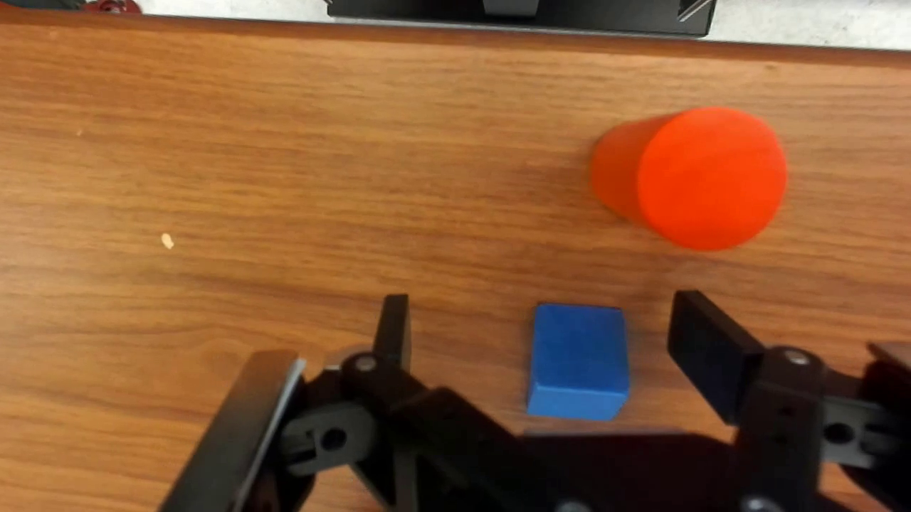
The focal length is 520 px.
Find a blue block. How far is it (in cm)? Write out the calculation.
Location: (577, 355)
Endpoints: (576, 418), (585, 305)
Span in the image = √((585 - 576)² + (418 - 305)²) = 113 px
Actual span ≈ 3.7 cm
Distance from the camera = focal length · actual span / span in the image = 520 · 3.7 / 113 = 17.0 cm
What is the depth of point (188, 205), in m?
0.185
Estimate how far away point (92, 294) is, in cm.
19.4
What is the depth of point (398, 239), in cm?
17.8
